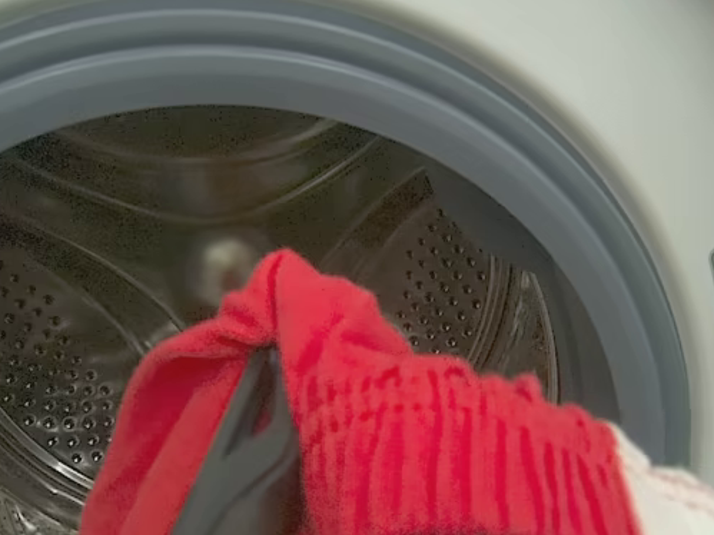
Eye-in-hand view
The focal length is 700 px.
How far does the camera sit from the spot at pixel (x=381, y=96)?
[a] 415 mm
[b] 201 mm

[b]

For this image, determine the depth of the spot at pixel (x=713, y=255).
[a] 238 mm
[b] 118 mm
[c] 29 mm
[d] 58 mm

[a]

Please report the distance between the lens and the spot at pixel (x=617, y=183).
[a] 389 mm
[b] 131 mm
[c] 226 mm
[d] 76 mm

[c]

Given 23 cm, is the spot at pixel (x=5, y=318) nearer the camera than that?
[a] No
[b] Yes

[a]

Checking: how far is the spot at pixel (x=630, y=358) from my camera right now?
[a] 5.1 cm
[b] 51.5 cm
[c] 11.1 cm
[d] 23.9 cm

[d]

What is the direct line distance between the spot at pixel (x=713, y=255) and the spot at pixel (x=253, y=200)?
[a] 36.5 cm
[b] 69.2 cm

[a]

